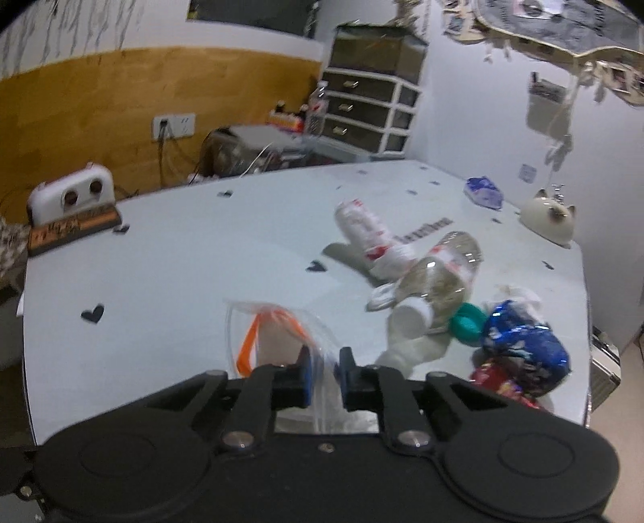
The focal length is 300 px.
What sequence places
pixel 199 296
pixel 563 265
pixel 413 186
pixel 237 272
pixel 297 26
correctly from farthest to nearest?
pixel 297 26 > pixel 413 186 > pixel 563 265 > pixel 237 272 > pixel 199 296

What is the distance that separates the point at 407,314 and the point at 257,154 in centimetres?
80.4

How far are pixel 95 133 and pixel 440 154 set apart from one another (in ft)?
4.079

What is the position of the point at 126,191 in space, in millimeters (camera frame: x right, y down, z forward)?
(-743, -326, 882)

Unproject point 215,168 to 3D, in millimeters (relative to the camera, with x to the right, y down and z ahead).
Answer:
(-435, -430, 1040)

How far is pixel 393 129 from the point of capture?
939 millimetres

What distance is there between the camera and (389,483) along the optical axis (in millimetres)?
43

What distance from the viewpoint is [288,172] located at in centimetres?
65.4

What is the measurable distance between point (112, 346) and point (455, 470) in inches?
10.55

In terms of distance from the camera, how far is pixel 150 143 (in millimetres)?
861

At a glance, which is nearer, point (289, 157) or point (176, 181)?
point (289, 157)

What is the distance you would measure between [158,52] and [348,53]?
0.688 m

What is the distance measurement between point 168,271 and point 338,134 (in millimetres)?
903

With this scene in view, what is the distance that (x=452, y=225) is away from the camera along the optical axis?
1.882ft

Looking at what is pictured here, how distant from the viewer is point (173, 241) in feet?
1.158

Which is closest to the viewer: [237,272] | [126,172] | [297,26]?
[237,272]

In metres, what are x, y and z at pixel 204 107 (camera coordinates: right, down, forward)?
(-0.474, -0.658, 0.935)

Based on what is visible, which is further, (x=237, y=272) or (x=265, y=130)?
(x=265, y=130)

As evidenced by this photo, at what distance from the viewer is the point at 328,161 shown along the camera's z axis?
0.983 meters

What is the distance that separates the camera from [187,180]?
101.9 centimetres

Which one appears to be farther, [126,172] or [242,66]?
[242,66]

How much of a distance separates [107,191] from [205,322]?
550 millimetres

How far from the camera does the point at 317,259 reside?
375mm
